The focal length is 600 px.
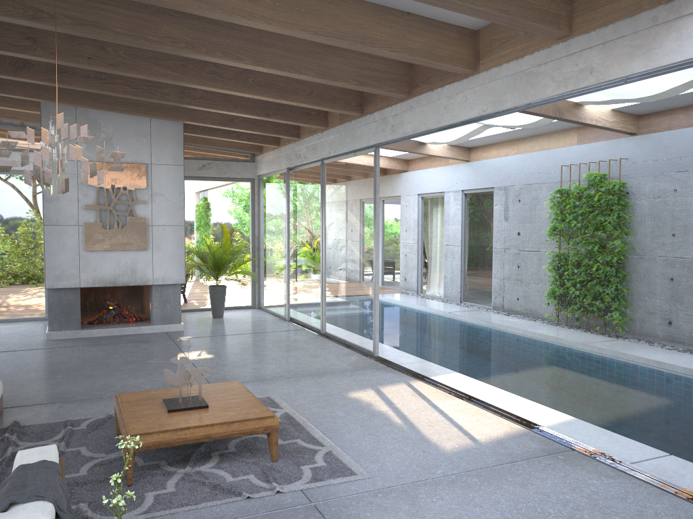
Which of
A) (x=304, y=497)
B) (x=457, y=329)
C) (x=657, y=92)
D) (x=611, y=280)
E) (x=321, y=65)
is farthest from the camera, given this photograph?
(x=457, y=329)

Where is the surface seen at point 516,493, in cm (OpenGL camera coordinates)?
(109, -151, -385)

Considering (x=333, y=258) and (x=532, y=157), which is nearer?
(x=333, y=258)

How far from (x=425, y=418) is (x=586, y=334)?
5.15m

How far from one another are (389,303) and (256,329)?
451 centimetres

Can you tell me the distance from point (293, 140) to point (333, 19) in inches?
206

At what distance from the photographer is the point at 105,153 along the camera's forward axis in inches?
361

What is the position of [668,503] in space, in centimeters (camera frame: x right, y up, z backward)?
(200, -152, -373)

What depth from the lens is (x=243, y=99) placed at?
8198 mm

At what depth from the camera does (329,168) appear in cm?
913

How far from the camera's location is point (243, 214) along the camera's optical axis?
40.3 feet

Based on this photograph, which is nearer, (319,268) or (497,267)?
(319,268)

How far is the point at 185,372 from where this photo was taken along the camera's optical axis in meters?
4.57

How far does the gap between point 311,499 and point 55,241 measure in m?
6.85

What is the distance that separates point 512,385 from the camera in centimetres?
670

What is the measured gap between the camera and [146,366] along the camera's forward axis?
7293 millimetres

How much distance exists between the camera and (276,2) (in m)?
4.71

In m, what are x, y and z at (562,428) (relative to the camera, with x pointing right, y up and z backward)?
(1.84, -1.44, -5.11)

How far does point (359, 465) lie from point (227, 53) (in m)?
3.94

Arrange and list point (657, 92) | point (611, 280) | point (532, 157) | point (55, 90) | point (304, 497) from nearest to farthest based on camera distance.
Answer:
point (304, 497) < point (657, 92) < point (55, 90) < point (611, 280) < point (532, 157)

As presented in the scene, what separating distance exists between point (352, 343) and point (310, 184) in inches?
113

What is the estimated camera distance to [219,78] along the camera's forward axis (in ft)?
22.6
